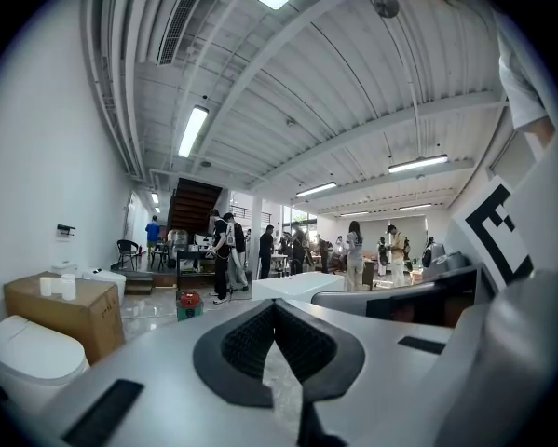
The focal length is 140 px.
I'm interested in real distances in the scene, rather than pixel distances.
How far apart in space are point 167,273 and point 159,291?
21.09 inches

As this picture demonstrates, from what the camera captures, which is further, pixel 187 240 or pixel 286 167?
pixel 187 240

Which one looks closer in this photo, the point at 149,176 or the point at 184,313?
the point at 184,313

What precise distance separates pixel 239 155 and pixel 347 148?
2.129 m

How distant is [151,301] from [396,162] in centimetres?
536.7

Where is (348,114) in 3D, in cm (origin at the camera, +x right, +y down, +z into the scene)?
(99.6, -155.4, 162.3)

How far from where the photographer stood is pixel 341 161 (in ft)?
9.137

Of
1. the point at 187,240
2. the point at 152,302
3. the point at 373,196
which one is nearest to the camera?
the point at 152,302

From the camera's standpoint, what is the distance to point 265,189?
4.420 meters

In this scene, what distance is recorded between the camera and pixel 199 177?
3116 millimetres

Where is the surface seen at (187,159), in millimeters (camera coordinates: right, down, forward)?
(-2043, -1478, 2702)

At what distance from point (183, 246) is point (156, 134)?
2920 mm

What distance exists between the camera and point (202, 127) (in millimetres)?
1860

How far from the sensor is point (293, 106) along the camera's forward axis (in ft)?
5.254

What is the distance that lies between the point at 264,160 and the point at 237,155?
588 mm

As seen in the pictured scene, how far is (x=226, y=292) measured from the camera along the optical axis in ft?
7.669

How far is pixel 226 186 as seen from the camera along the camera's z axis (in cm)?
366.3

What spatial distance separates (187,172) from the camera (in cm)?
294.3

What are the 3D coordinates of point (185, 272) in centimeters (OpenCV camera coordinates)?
(-202.1, 105.3, 259.8)

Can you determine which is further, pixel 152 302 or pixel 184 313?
pixel 152 302

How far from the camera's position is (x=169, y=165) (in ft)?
8.763

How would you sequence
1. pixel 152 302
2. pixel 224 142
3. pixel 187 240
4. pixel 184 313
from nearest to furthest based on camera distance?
pixel 184 313 → pixel 152 302 → pixel 224 142 → pixel 187 240

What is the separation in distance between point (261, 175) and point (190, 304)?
3.224 meters
